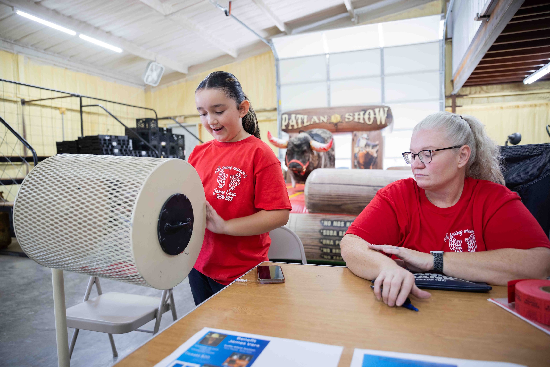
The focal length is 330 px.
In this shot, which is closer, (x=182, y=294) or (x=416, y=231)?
(x=416, y=231)

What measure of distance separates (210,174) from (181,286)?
242 cm

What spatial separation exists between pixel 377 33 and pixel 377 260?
9.49 metres

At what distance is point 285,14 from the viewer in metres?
9.42

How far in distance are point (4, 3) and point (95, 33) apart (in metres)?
1.86

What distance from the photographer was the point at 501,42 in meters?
4.99

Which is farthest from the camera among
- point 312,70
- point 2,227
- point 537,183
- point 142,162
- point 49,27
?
point 312,70

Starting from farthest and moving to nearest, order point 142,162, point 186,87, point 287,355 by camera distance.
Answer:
point 186,87 > point 142,162 > point 287,355

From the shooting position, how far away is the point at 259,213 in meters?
1.14

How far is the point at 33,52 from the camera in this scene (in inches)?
323

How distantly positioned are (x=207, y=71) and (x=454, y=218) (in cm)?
1149

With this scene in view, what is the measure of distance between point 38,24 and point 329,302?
9.45m

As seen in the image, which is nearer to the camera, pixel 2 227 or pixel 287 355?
pixel 287 355

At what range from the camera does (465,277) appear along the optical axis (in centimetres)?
93

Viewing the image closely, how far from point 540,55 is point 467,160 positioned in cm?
668

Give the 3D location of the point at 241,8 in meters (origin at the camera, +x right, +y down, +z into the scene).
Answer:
(-0.84, -4.38, 8.27)

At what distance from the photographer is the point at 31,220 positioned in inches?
29.8

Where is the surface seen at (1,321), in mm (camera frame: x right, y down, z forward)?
(-2140, 1077, 2580)

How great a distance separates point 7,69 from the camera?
7.63 metres

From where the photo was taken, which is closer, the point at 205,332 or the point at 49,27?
the point at 205,332

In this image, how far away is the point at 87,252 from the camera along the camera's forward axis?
0.71 m

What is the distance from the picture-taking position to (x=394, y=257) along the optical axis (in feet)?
3.63

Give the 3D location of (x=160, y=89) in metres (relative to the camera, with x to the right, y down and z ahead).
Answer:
(-4.14, -3.38, 11.94)
